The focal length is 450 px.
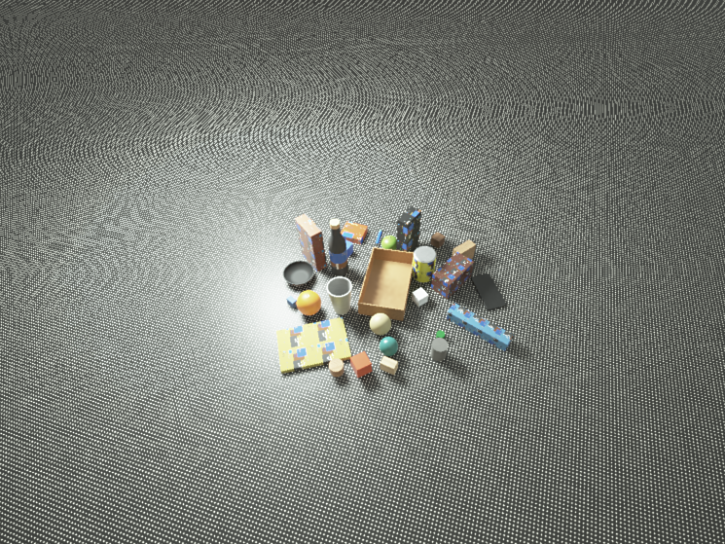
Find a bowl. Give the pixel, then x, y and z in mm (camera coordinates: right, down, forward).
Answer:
(298, 272), at (-224, 4, 1582)

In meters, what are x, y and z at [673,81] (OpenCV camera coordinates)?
(1.615, -0.988, 2.327)

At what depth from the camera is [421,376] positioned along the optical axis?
1314 mm

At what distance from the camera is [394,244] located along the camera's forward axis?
1594mm

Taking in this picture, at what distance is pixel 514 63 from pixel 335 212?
4.967 ft

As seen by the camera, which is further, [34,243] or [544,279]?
[34,243]

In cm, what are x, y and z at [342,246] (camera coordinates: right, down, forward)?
(-6.6, -8.2, 146.5)

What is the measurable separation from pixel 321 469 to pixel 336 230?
2.269 ft

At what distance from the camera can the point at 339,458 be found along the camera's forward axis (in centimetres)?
117.3

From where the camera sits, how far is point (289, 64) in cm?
259.7

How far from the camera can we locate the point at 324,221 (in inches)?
68.94

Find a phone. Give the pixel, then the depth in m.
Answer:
[488, 292], 1.490 m

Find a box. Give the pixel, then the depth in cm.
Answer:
[409, 230], 151.1 cm

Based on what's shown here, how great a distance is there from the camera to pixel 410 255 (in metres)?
1.557

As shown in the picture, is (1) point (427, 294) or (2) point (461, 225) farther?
(2) point (461, 225)

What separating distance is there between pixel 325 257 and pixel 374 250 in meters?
0.171

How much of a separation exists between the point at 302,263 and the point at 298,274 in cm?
4.4

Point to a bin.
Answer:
[386, 283]

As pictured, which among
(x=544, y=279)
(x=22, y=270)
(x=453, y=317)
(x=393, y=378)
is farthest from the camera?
(x=22, y=270)

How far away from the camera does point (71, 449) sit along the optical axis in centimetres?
121.9

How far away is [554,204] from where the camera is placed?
5.779 ft
